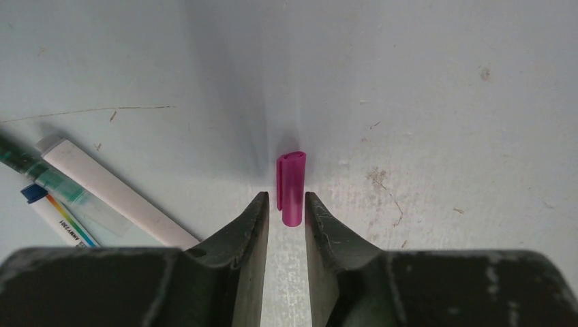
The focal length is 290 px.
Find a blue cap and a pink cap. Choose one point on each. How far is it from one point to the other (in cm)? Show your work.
Blue cap: at (33, 192), depth ≈ 14.8 cm
Pink cap: at (292, 160), depth ≈ 14.6 cm
Offset in the image plane ≈ 13.3 cm
Depth offset = 14.8 − 14.6 = 0.2 cm
Distance = √(offset in the image plane² + depth offset²) = √(13.3² + 0.2²) = 13.3 cm
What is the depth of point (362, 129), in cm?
14.7
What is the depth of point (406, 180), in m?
0.161
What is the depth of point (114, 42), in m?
0.127
